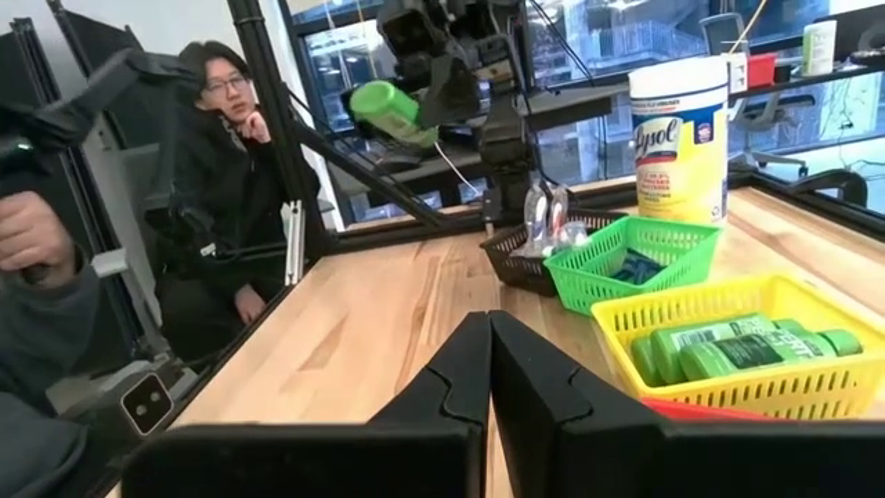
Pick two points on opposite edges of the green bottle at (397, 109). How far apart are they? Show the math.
Actual size ≈ 3.4 cm
Opposite edges: (386, 132), (406, 94)
Size in pixels = √((406 − 386)² + (132 − 94)²) = 43 px
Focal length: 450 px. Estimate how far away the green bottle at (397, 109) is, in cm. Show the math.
Depth = focal length × actual size ÷ size in pixels = 450 × 3.4 ÷ 43 = 35.6 cm
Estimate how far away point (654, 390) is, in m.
0.263
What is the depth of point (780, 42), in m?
3.111
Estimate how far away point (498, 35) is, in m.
0.399
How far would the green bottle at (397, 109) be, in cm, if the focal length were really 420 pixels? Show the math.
Depth = focal length × actual size ÷ size in pixels = 420 × 3.4 ÷ 43 = 33.2 cm
